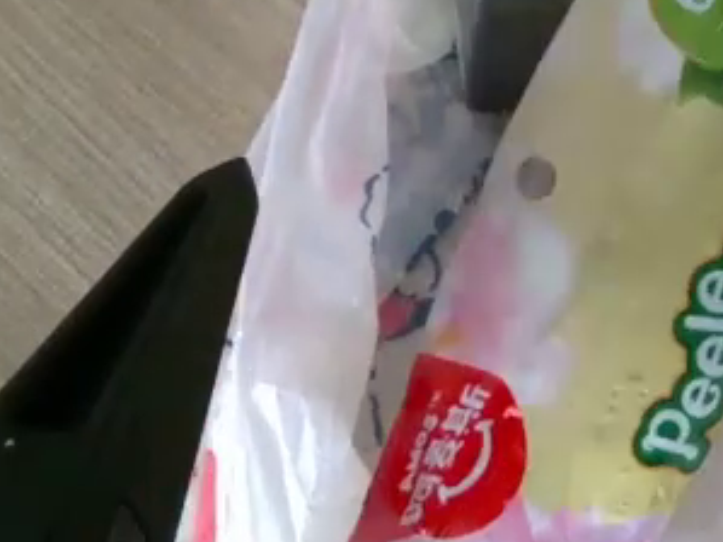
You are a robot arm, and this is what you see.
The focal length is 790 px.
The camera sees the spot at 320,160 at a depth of 8.6 inches.
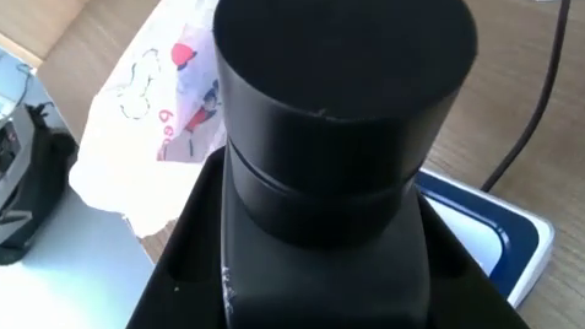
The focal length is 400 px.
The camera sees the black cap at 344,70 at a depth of 1.9 inches.
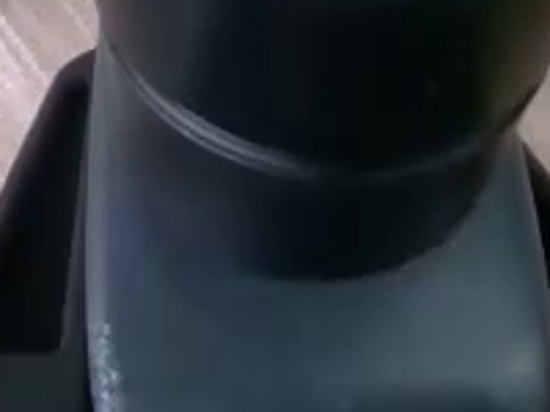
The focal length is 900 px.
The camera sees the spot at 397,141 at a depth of 2.2 inches.
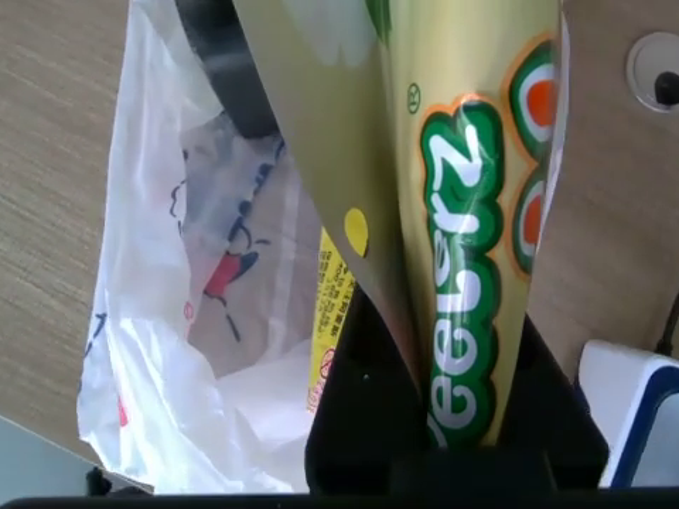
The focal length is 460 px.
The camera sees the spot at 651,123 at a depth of 12.2 inches.
